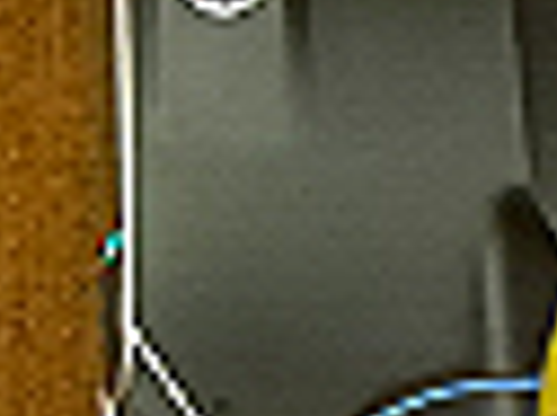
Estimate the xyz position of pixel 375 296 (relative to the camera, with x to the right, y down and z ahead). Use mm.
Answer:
(55, 49, 451)

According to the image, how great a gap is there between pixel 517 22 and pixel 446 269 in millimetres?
174

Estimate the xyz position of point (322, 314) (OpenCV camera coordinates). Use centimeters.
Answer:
(2.5, 5.8, 44.8)

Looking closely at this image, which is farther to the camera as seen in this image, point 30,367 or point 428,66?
point 30,367

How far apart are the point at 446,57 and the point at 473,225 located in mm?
99

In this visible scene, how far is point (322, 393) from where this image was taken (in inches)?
17.57

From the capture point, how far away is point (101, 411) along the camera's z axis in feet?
2.372

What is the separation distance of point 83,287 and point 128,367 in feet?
0.963

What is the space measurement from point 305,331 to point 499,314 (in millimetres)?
111

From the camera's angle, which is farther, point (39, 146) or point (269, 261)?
point (39, 146)

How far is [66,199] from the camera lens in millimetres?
706

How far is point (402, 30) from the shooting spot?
17.99 inches

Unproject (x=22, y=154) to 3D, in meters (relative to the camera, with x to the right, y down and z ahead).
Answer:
(-0.216, -0.046, 0.699)

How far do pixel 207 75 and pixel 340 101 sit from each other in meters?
0.076

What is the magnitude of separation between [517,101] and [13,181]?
1.431 feet

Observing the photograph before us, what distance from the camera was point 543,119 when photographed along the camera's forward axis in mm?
496

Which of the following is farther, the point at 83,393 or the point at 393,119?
the point at 83,393

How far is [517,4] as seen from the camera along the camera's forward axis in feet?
1.656

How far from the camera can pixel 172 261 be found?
440 millimetres

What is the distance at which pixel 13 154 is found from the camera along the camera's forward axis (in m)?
0.698

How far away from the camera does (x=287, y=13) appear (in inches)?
17.61
